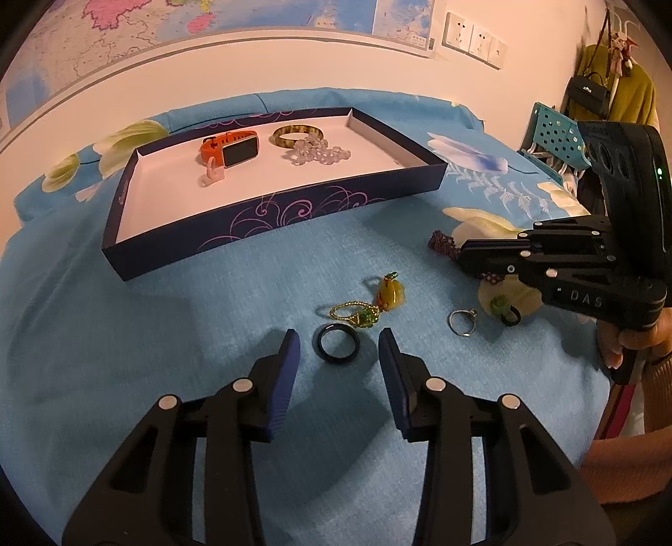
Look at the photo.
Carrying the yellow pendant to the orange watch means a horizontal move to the left in the frame.
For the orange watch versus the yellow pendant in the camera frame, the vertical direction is up.
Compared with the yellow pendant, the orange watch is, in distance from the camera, farther.
